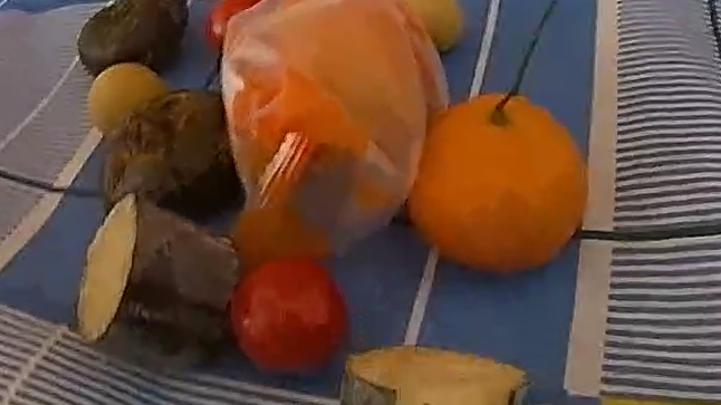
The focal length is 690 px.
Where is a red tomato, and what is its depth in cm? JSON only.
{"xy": [288, 314], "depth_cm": 14.5}
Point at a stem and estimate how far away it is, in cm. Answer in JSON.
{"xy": [498, 111], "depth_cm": 14.9}
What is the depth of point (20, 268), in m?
0.188
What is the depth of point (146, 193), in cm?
17.7
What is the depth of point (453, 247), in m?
0.153
